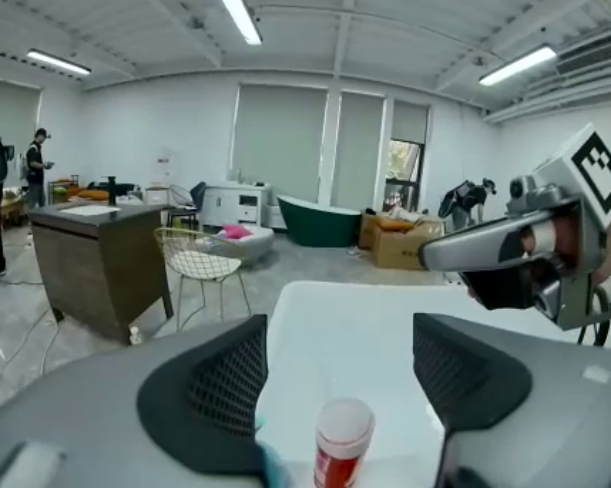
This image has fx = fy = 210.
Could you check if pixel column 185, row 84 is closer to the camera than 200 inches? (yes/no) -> Yes.
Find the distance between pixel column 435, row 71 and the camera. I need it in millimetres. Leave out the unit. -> 2238
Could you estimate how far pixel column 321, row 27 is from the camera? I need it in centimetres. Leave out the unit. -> 180.2
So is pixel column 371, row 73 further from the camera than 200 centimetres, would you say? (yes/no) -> Yes.
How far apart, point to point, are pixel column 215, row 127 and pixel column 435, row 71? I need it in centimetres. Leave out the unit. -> 360.8
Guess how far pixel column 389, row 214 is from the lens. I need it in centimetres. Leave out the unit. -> 260.4
